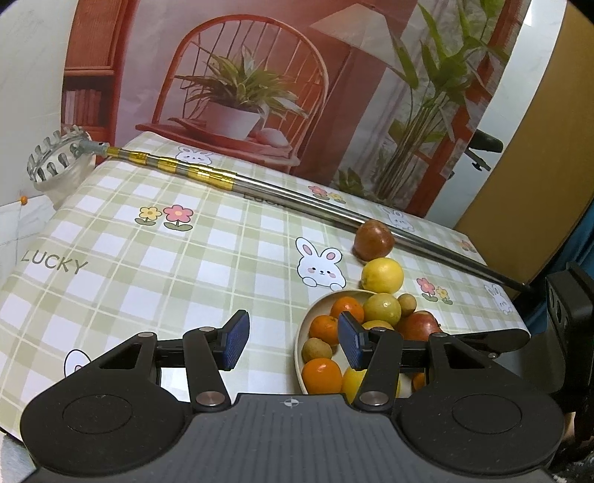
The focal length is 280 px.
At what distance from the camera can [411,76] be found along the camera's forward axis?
1.933 feet

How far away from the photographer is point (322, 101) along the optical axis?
63.4cm

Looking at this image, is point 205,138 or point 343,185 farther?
point 343,185

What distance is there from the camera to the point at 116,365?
0.240ft

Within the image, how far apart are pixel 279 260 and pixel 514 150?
749 mm

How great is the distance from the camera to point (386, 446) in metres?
0.043

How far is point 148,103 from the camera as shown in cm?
56.8

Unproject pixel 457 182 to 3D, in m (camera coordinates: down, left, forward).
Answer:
(-0.310, -0.753, 1.067)

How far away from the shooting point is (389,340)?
9.2 centimetres

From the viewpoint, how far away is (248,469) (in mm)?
38

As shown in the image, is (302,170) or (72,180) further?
(302,170)

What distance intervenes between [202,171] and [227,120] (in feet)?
1.010

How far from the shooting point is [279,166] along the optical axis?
751mm

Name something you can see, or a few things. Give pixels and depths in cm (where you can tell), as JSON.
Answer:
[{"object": "plate", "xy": [299, 342], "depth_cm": 24.7}, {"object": "toothed ring", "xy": [56, 156]}]

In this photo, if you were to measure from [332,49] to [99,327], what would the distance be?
2.317 ft

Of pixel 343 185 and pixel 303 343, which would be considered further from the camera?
pixel 343 185

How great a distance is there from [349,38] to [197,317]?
680mm

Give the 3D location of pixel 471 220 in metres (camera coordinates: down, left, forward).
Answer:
(-0.093, -0.553, 0.719)
